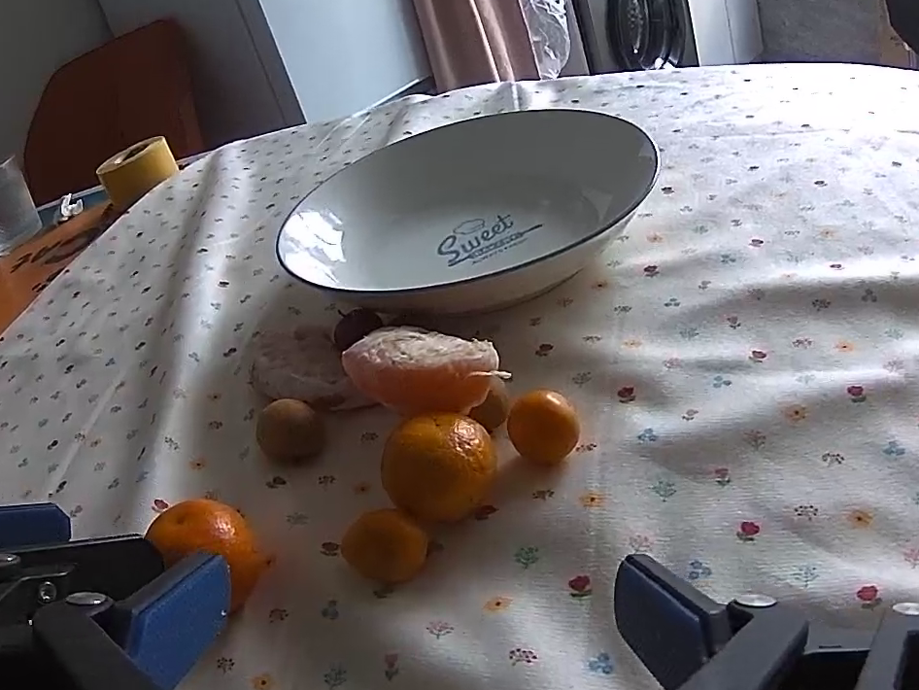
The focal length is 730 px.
Operator: Raising the minimum range of a depth filter until one of the brown round fruit at (291,429) or the yellow tape roll is dropped, which goes first?
Robot: The brown round fruit
Operator: If a robot that mixes up left and right were told to grab the one on the left in this view, which of the small orange at (386,544) or the yellow tape roll would it grab?
Robot: The small orange
Operator: Turning the image 90 degrees clockwise, in which half would the yellow tape roll land, bottom or top?
Robot: Top
Operator: If a banner gradually covered the image from the top down, which of the yellow tape roll or the small orange at (386,544) would be hidden first?
Robot: The yellow tape roll
Operator: For an observer way out past the mandarin at (204,529) and the yellow tape roll, facing the camera, which would be the foreground object, the mandarin at (204,529) or the yellow tape roll?
Robot: The yellow tape roll
